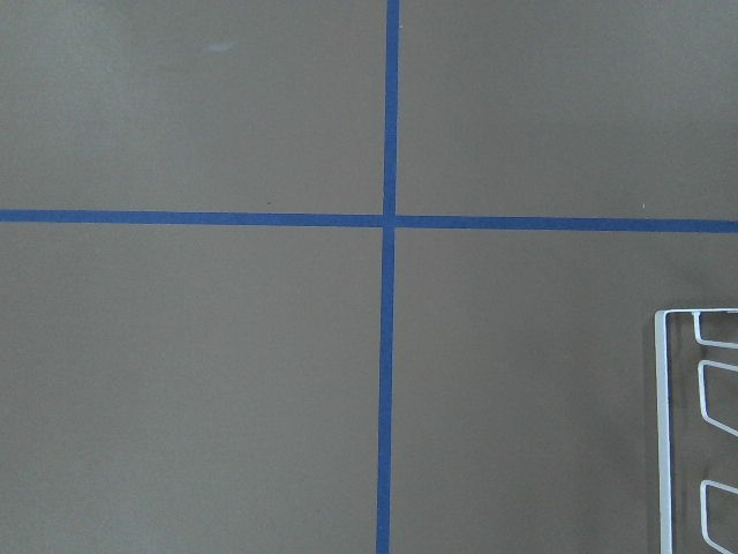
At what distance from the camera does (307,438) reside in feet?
1.38

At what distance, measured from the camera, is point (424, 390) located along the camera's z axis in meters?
0.42

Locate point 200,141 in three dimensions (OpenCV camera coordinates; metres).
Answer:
(-0.138, -0.113, 0.438)

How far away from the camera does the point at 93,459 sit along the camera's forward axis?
0.43m

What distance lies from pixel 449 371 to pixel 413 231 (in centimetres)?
11.4

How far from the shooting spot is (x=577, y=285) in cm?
41.8

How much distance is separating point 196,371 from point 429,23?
33.8 centimetres

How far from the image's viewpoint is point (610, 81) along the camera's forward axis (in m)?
0.43

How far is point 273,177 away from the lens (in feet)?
1.42

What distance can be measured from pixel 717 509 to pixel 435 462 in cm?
21.5

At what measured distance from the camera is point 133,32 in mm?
447

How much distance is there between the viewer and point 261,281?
43.0 cm

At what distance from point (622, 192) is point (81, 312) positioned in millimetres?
443

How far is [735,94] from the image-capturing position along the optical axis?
1.381ft

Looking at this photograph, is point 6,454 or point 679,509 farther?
point 6,454

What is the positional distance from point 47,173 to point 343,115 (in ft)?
0.82

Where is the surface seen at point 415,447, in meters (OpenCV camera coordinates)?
(0.036, 0.130, 0.416)

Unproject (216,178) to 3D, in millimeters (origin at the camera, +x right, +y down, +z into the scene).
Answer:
(-124, -82, 436)

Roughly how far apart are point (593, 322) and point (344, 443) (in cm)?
21.6
